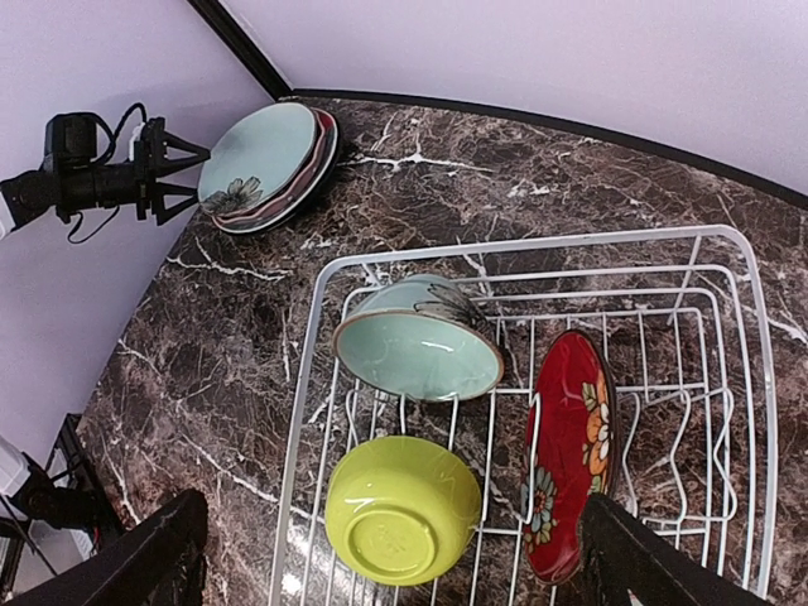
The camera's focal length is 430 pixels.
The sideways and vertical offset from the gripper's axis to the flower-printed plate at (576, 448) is 10.7 centimeters to the right and 8.8 centimeters down.
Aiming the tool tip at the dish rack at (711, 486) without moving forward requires 24.2 centimeters to the right and 14.4 centimeters down.
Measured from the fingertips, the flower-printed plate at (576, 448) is 17.6 centimeters away.
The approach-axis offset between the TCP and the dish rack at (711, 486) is 10.2 centimeters.
